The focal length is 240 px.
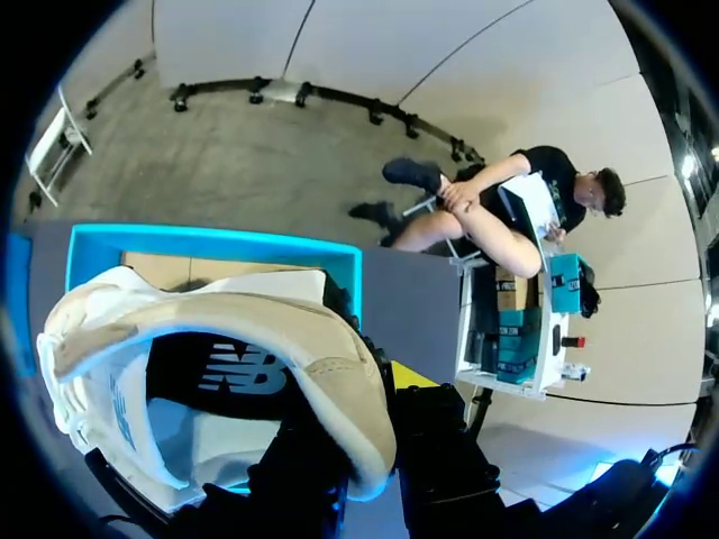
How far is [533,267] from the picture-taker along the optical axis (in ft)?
2.356

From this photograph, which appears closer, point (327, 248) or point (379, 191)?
point (327, 248)

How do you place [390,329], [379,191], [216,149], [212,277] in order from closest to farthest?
1. [212,277]
2. [390,329]
3. [216,149]
4. [379,191]

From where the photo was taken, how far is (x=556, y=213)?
0.911 m

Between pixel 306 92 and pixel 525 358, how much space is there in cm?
209.5

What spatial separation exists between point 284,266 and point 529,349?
1.423m

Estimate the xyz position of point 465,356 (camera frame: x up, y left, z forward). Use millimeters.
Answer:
(-538, -606, 1441)

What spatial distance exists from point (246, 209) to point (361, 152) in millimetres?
773

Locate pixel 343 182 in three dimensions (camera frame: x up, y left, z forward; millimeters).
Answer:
(529, 180, 1256)

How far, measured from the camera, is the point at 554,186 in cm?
82.7

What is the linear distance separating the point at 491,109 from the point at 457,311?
65.98 inches

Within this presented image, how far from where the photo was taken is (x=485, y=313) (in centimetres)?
132.4

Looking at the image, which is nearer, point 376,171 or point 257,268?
point 257,268

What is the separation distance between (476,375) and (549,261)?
811mm

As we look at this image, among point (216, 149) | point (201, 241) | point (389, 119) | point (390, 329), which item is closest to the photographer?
point (201, 241)

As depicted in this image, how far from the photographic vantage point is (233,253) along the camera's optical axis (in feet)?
0.825

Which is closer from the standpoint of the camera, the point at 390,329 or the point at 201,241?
the point at 201,241

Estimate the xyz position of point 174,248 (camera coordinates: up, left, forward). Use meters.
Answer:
(0.034, 0.249, 0.215)

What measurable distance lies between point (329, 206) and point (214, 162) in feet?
2.291

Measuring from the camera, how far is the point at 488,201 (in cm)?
87.2

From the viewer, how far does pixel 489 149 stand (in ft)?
5.983

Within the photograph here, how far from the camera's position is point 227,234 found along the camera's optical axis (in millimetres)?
189

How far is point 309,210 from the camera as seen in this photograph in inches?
45.44
